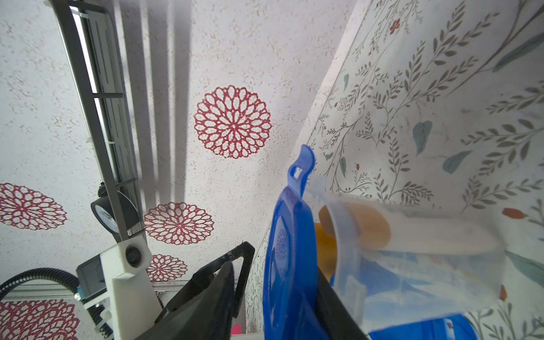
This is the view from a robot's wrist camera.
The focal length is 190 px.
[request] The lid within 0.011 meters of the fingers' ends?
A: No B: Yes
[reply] A: No
